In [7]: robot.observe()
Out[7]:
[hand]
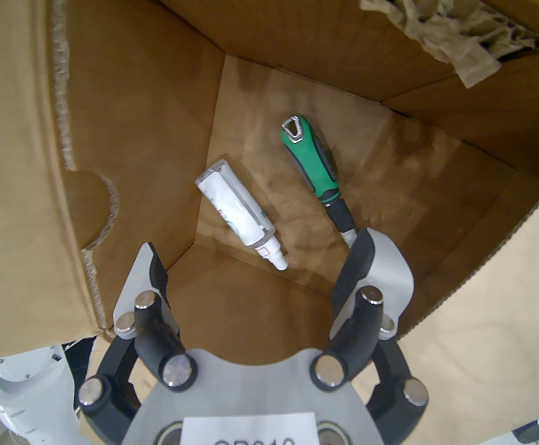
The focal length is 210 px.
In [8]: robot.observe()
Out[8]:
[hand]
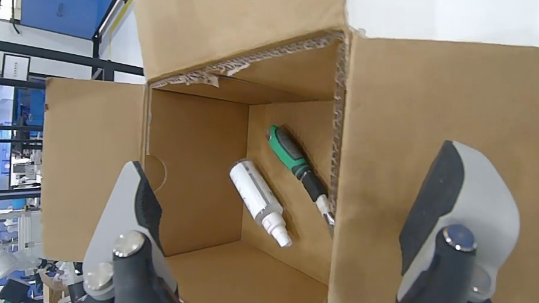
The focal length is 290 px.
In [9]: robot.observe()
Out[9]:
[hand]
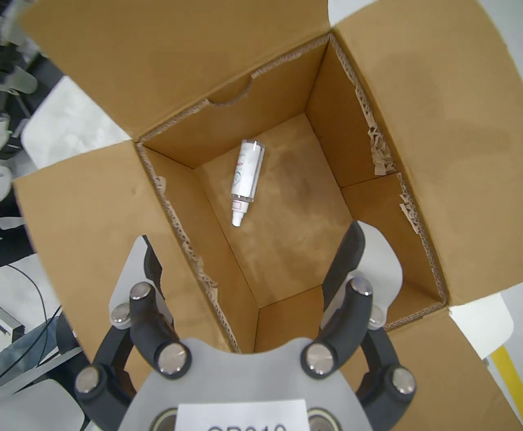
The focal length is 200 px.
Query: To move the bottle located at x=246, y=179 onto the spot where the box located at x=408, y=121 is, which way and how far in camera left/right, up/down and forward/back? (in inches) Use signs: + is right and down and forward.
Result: 5.9, -0.9, -6.2
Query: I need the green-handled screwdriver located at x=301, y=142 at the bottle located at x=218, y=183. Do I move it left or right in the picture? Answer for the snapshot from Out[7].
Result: left
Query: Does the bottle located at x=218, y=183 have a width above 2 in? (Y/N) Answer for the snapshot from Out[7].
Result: N
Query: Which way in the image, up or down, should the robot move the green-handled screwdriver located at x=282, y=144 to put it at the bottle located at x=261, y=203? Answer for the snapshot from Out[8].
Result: down
